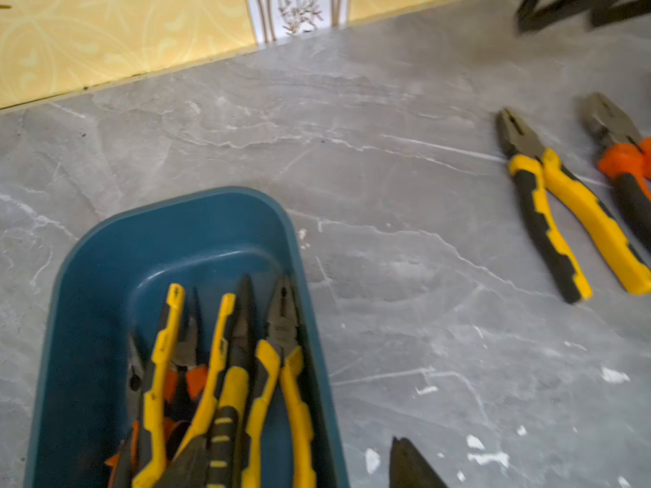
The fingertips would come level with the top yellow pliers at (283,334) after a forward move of five inches.
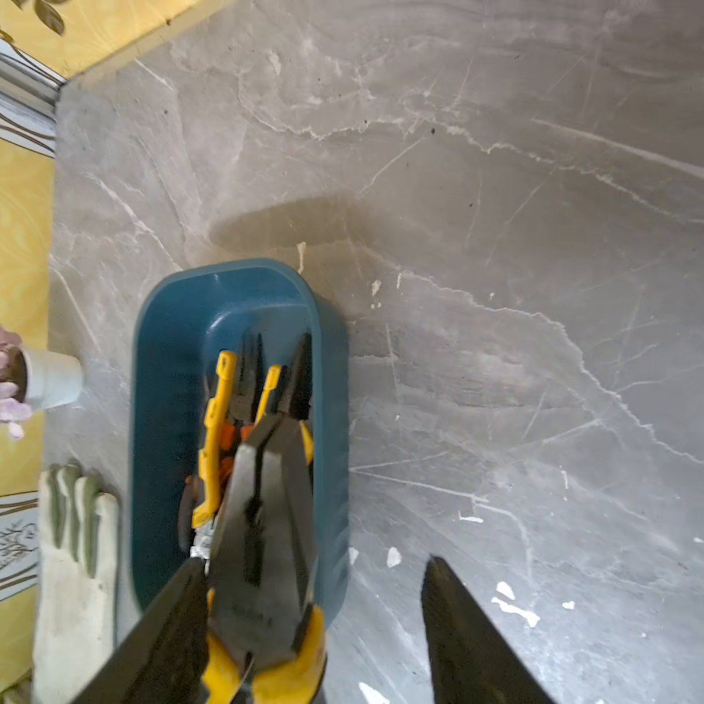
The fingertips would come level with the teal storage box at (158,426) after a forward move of eight inches.
